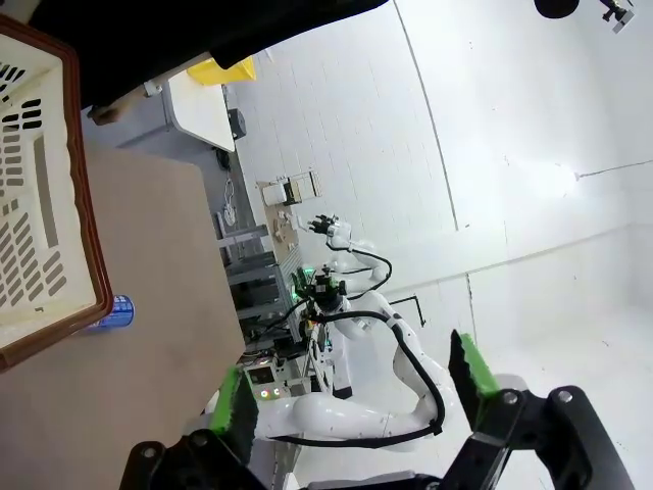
Operator: Report the point-to-point distance between the surface at (55, 136) and the surface at (439, 159). Tell me briefly.
Robot: 3.58 meters
Operator: what depth is the surface at (594, 166) at
Tell me briefly.
Robot: Estimated at 3.33 meters.
Operator: Where along the depth axis is the surface at (478, 22), counting from the camera? Tell me briefly.
Robot: 3.05 meters, roughly.
Operator: does the camera sit more than 1.5 meters from the surface at (626, 234)
Robot: yes
Operator: Which one is more in the foreground, the surface at (55, 136) or the surface at (313, 348)? Tell me briefly.
Robot: The surface at (55, 136), it seems.
Operator: Find the distance between the surface at (439, 159) and the camera. Tell me briefly.
Robot: Depth: 3.46 meters.
Operator: distance from camera to the surface at (71, 338)? Tell me briefly.
Robot: Somewhere near 0.42 meters.
